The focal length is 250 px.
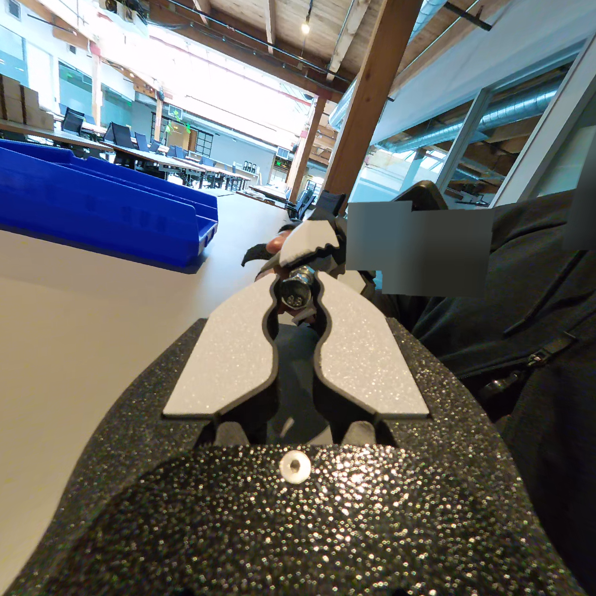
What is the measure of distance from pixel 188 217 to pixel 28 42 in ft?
26.006

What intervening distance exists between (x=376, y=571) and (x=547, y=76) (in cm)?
372.6

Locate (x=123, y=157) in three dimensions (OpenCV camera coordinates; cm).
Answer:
(-245.0, -197.1, 350.9)

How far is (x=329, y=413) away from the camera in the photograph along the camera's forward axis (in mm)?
73

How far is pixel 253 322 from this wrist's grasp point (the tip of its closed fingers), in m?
0.056

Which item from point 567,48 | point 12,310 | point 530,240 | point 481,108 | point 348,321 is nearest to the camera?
point 348,321

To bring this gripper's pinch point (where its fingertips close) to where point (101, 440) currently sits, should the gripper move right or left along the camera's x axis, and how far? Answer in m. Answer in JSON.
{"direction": "left", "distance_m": 0.045}

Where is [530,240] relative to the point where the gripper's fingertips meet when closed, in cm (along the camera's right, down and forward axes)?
(24.6, -5.1, 12.1)

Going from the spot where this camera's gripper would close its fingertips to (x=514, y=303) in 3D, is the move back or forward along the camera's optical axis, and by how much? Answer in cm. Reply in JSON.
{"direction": "forward", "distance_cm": 9.0}

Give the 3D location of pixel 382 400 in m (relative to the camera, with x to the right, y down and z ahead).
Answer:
(0.023, 0.028, 0.067)

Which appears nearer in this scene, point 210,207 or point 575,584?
point 575,584

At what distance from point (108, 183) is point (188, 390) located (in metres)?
0.394

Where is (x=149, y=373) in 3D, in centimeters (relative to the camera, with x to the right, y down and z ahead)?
(-4.3, 2.2, 7.3)

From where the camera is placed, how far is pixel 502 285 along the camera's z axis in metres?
0.254

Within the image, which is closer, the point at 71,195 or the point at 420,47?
the point at 71,195

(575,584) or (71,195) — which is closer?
(575,584)

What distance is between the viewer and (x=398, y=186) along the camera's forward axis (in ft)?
14.880

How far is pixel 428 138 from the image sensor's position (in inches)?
152.37

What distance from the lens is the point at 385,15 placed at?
1.268 meters

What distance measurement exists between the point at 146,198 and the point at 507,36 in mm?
3489

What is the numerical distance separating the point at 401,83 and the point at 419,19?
7.997 ft

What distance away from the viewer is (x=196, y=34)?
4345 millimetres

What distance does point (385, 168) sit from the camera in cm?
481.8

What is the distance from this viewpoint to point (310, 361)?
29.4cm

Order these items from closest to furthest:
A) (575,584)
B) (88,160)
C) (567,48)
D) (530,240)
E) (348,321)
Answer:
(575,584) → (348,321) → (530,240) → (88,160) → (567,48)

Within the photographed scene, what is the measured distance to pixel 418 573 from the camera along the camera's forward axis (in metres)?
0.038

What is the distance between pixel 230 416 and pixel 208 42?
644.3 cm
